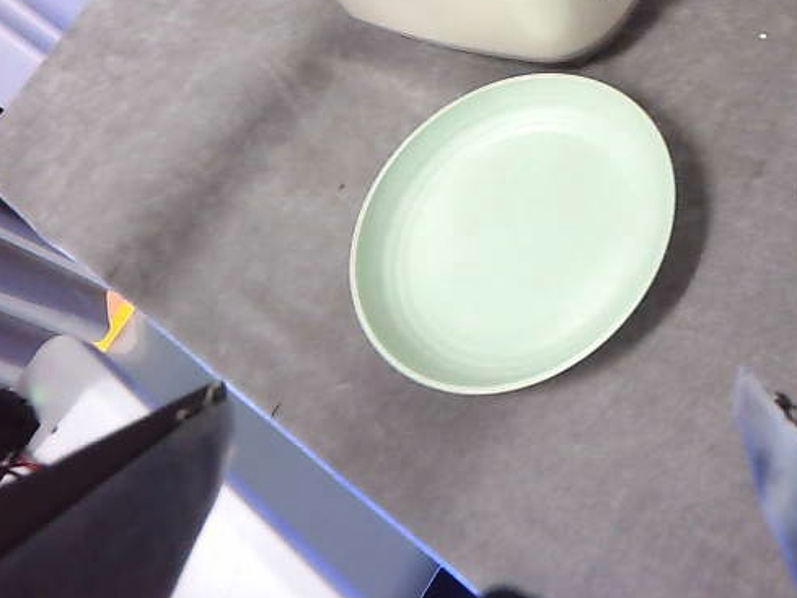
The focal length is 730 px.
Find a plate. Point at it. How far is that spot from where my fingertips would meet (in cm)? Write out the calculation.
Where the fingertips would meet: pixel (491, 401), depth ≈ 13.4 cm
Plate: pixel (514, 225), depth ≈ 43.7 cm
Forward = object depth - fingertip depth = 43.7 - 13.4 = 30.3 cm
Right of the fingertips ≈ 1.3 cm
Down from the fingertips ≈ -4.6 cm
Straight-line distance = √(forward² + right² + down²) = √(30.3² + 1.3² + (-4.6)²) = 30.7 cm
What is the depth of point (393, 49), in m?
0.56
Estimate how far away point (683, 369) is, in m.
0.36
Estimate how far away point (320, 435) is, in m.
0.44
